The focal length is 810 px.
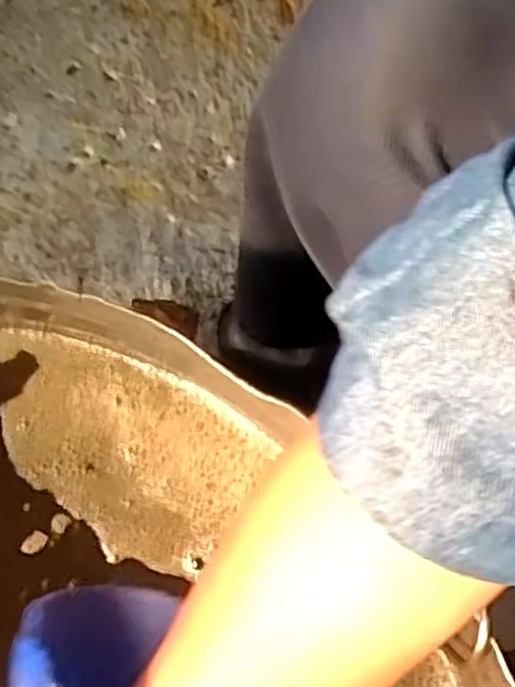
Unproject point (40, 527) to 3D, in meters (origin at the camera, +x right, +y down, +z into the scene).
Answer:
(-0.115, 0.098, 0.436)

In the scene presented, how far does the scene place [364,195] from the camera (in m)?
0.29

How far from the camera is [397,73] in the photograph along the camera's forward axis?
26.4 centimetres

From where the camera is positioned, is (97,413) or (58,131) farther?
(58,131)

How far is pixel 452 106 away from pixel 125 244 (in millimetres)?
572

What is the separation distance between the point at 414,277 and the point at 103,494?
11.71 inches

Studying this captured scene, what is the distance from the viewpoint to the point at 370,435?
0.20 metres

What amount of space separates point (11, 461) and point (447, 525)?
0.31 meters

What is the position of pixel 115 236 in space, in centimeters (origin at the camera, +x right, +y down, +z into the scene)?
(-14.0, -10.6, 80.6)

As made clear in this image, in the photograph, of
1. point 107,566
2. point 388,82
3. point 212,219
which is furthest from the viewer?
point 212,219

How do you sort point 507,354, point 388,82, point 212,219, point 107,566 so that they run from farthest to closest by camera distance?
point 212,219 → point 107,566 → point 388,82 → point 507,354

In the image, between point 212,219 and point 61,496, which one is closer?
point 61,496

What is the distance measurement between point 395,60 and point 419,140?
27 mm

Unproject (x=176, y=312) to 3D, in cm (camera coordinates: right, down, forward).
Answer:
(-5.7, -2.2, 57.2)

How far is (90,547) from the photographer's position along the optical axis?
17.06 inches

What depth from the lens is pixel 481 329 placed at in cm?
17.5

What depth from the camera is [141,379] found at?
1.518 feet

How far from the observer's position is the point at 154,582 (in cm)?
43.0

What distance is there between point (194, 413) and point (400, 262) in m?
0.28

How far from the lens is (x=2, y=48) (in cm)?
88.0

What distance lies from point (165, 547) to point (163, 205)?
1.519ft

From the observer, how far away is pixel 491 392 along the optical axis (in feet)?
0.58

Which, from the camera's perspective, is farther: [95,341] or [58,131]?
[58,131]
